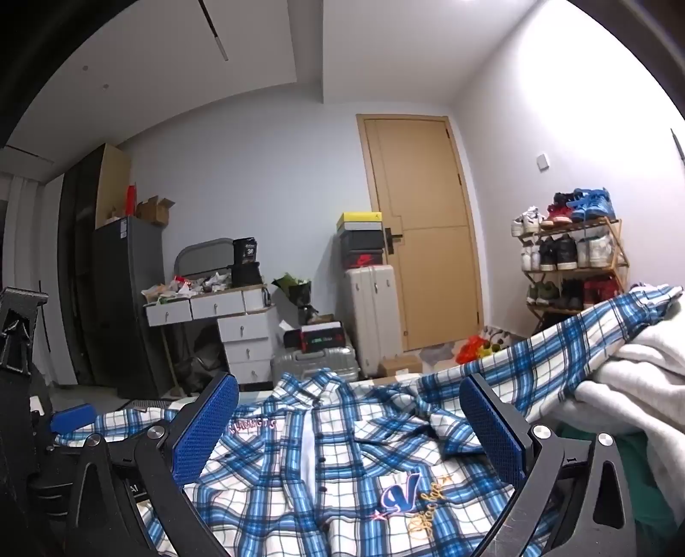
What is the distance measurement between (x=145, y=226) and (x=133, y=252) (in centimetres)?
28.8

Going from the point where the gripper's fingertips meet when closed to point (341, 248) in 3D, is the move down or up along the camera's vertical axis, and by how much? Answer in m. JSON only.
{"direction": "up", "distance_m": 0.371}

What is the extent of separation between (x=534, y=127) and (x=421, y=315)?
1696mm

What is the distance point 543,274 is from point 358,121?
1.878 metres

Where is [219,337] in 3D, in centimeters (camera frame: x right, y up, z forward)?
(-83.6, -27.3, 153.6)

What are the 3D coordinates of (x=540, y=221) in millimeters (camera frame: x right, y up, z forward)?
(1033, 400, 1120)

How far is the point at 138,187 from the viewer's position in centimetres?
174.9

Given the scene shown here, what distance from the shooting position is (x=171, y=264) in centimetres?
184.8

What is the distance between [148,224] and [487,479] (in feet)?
7.816

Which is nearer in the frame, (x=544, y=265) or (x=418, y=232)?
(x=544, y=265)

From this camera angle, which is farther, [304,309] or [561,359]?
[304,309]

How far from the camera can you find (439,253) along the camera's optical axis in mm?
2083

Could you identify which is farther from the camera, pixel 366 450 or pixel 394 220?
pixel 394 220

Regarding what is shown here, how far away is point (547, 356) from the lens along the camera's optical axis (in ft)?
1.010

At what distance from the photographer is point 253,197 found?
1900mm

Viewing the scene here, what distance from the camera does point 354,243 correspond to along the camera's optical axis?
1.654 meters

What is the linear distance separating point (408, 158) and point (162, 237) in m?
2.228

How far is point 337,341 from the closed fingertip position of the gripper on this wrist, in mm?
1274

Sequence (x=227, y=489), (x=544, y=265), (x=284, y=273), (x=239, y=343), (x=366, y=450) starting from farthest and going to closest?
1. (x=284, y=273)
2. (x=239, y=343)
3. (x=544, y=265)
4. (x=366, y=450)
5. (x=227, y=489)

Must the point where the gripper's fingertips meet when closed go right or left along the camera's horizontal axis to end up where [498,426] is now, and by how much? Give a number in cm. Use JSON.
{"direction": "right", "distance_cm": 5.2}

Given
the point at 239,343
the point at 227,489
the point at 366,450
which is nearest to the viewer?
the point at 227,489

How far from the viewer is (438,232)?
207.0 centimetres

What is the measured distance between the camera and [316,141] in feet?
6.296

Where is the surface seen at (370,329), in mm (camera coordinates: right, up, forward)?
(117, -205, 1566)

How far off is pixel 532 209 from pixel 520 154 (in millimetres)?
557

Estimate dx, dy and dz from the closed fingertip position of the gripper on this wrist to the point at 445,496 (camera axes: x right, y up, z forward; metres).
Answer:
(0.121, -0.221, 0.119)

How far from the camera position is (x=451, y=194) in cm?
206.0
